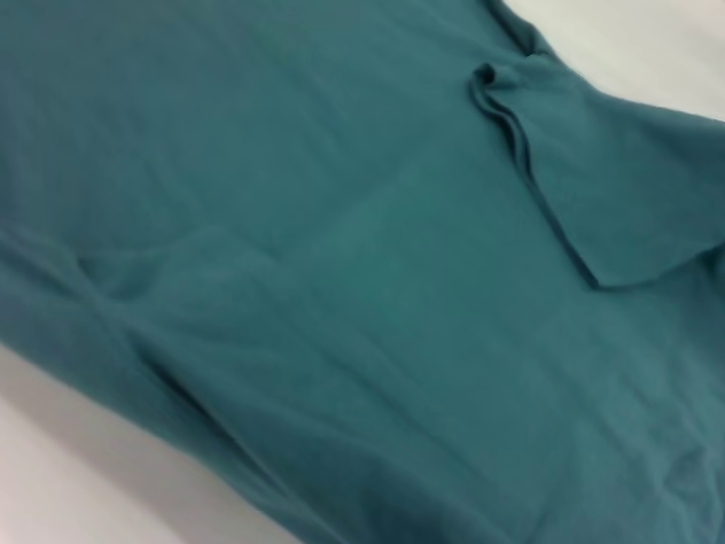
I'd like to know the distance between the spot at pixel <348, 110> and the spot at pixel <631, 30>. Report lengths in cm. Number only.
34.4
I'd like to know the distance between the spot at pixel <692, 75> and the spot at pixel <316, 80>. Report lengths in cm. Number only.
36.5
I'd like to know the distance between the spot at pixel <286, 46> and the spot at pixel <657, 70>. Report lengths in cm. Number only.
33.3
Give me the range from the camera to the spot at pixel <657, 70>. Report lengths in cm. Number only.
58.7
